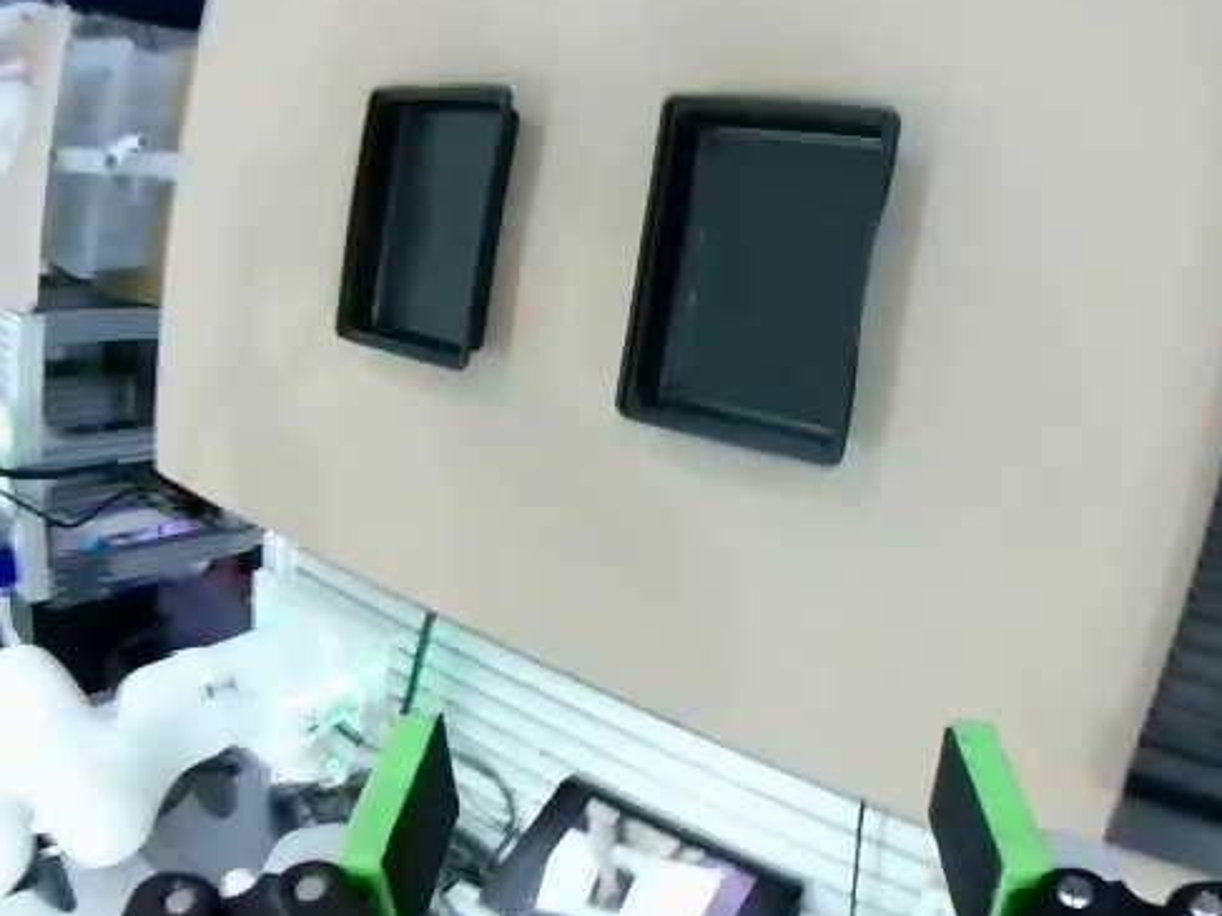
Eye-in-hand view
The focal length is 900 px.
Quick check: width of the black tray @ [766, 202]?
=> Just about 12.7cm.
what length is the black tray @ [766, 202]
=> It's 18.6cm long.
